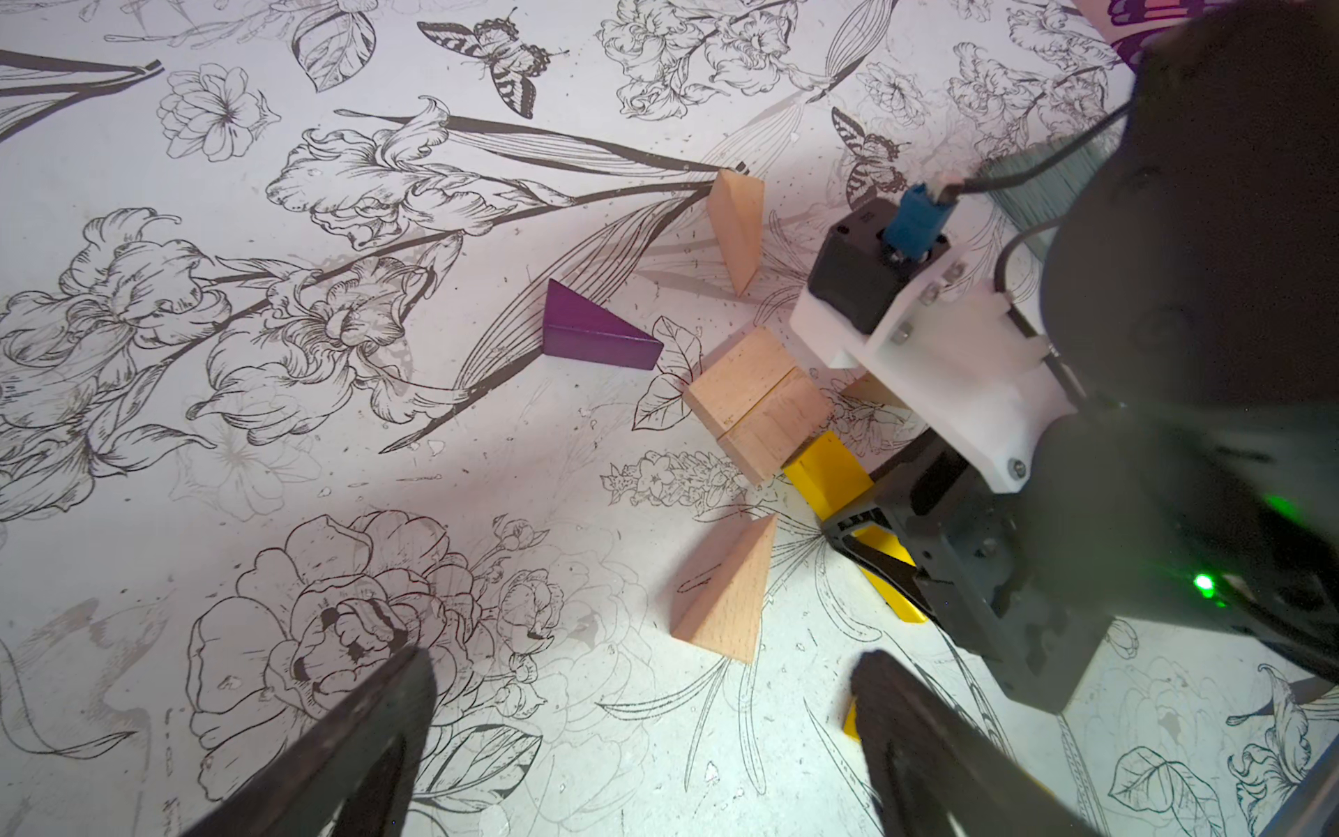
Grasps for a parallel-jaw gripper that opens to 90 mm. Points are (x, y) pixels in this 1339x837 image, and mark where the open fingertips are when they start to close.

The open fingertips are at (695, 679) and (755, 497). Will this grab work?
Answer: No

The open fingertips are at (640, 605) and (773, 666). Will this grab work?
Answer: Yes

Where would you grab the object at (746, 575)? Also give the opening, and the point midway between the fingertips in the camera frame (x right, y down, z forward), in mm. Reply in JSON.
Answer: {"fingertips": [[654, 569], [771, 697]], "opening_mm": 72, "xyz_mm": [28, 93, 210]}

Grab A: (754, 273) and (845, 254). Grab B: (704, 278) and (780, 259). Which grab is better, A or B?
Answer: B

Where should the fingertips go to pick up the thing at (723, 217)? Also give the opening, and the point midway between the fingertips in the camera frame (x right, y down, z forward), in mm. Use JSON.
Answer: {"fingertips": [[707, 244], [766, 238]], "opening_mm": 40, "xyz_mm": [55, -96, 286]}

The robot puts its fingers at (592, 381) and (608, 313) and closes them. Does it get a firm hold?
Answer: Yes

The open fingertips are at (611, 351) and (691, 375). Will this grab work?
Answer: No

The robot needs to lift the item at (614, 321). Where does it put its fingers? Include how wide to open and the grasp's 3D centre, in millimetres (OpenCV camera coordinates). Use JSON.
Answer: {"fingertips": [[526, 329], [671, 374]], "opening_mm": 78, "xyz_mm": [-25, -28, 244]}

